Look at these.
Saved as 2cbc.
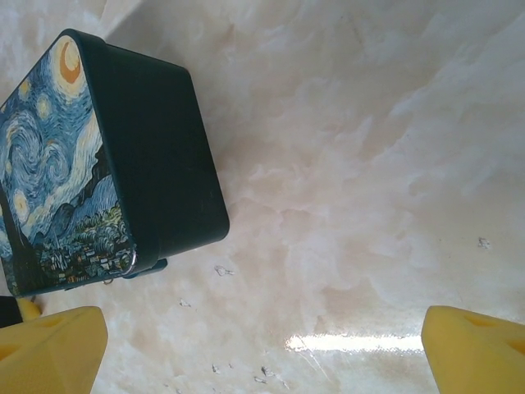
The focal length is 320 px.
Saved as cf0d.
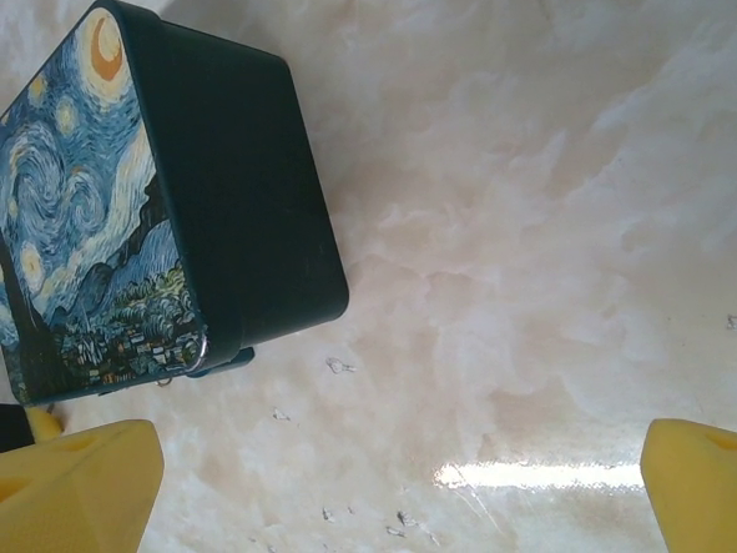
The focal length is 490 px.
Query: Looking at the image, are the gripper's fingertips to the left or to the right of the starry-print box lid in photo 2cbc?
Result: Right
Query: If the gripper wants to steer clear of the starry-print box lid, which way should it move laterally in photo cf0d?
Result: Right
